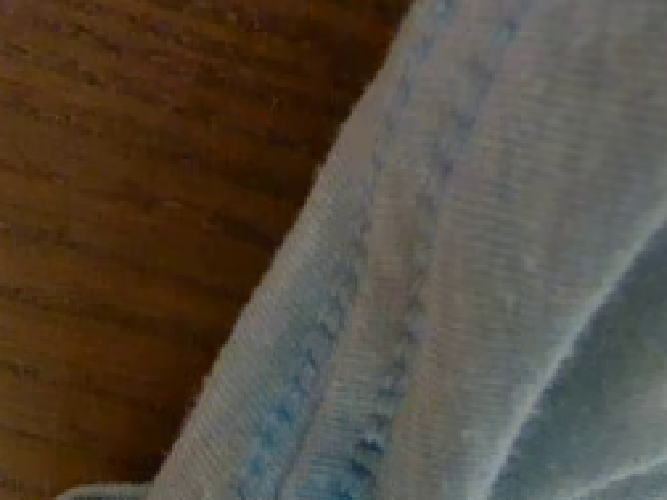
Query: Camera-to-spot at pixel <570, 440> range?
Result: 8.5 cm
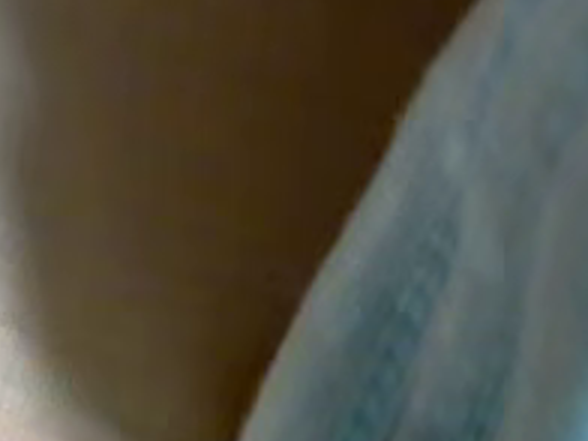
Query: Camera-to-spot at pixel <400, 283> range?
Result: 8.0 cm
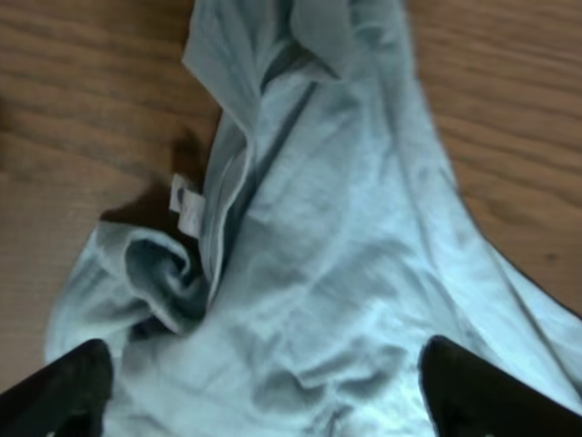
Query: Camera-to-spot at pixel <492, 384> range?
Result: 7.1 cm
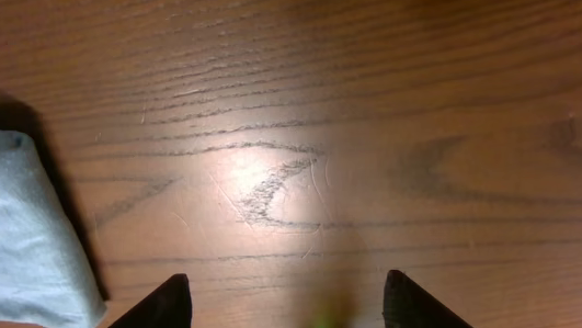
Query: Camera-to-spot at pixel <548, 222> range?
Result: 21.3 cm
